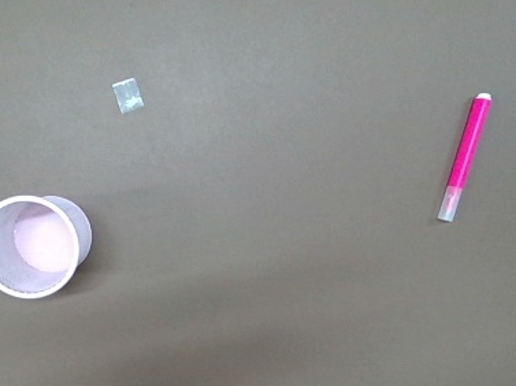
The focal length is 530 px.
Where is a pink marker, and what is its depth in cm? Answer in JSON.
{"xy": [481, 107], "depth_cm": 52.5}
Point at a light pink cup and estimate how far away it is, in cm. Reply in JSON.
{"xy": [33, 240], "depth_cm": 54.6}
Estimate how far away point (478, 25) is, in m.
0.519
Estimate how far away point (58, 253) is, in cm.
55.0
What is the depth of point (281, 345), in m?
0.576
